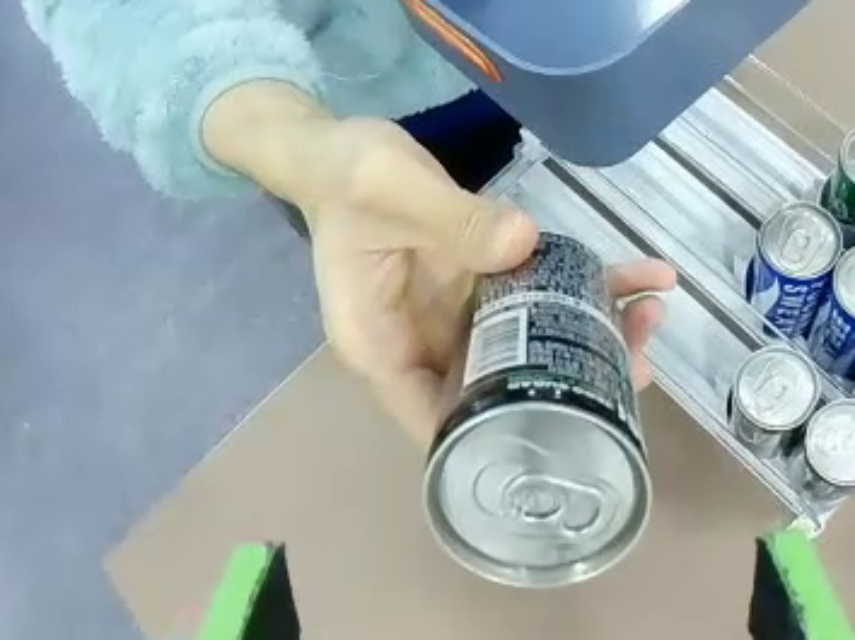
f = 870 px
To fit around the dark can, the fingers should spread 5 cm.
Comparing the dark can with the lanes, the object at greater depth is the lanes.
The direct distance between the dark can at (539, 448) and the lanes at (679, 213) works out to 51 cm.
